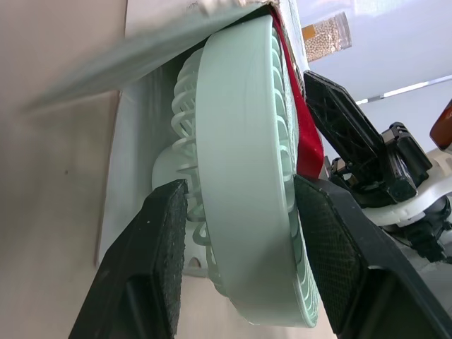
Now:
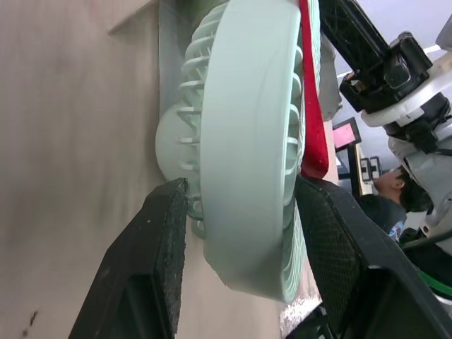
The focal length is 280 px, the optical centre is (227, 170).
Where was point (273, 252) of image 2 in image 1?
moved
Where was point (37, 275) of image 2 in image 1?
out of view
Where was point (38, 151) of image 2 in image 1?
out of view
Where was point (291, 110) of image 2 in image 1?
moved
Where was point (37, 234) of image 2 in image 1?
out of view
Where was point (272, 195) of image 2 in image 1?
moved
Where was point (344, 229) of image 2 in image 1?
on the gripper
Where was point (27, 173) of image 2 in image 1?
out of view
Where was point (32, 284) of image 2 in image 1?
out of view
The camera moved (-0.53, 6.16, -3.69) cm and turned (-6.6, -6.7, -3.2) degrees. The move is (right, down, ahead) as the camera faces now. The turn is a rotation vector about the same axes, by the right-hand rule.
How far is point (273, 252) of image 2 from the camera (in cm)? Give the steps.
Match in image 1: it moved, so can't triangulate
Estimated depth: about 8.2 cm
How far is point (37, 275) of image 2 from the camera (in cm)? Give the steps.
Match in image 1: out of view, so can't triangulate
Estimated depth: about 9.4 cm
